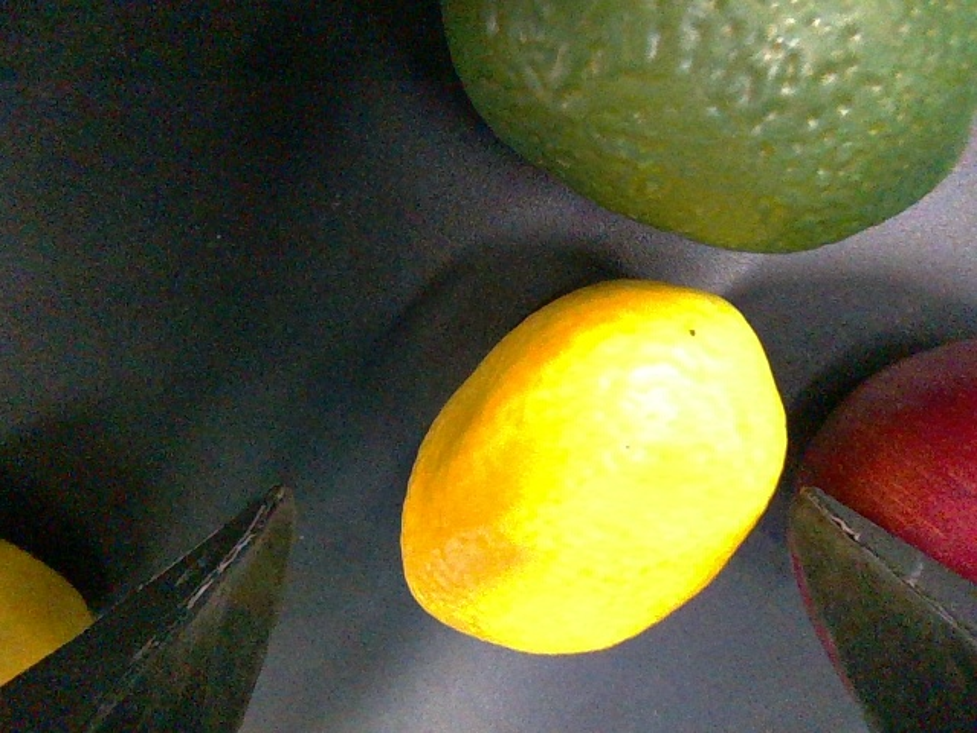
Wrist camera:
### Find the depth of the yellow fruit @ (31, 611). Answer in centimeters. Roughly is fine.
14 cm

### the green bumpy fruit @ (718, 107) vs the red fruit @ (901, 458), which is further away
the red fruit

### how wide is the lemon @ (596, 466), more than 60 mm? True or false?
true

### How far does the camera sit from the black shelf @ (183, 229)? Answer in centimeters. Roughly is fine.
14 cm

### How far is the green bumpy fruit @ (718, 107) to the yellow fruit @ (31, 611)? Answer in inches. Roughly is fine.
7 in

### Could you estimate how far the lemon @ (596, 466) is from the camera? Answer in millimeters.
94 mm

